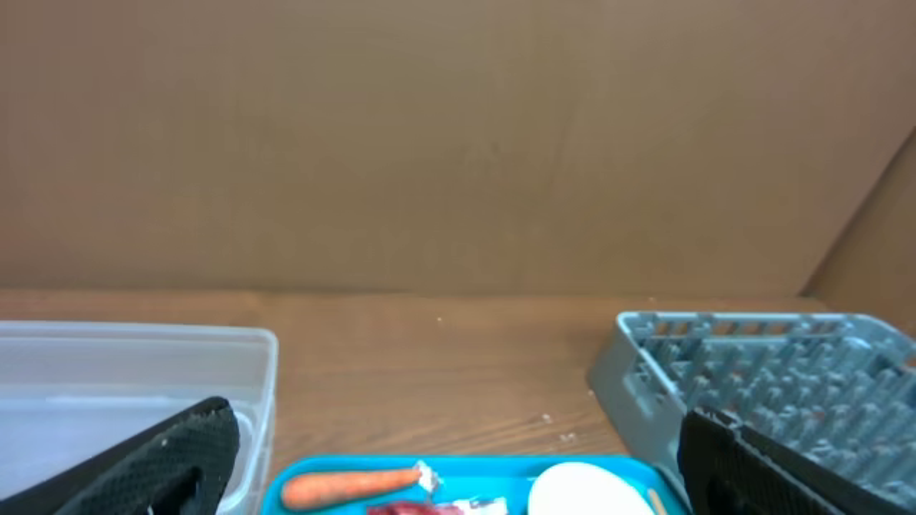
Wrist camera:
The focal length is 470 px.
If the gripper had to move its fingertip point to the carrot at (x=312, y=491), what x, y, z displacement in m along the camera axes (x forward, y right, z up) would that be?
0.315, -0.129, -0.173
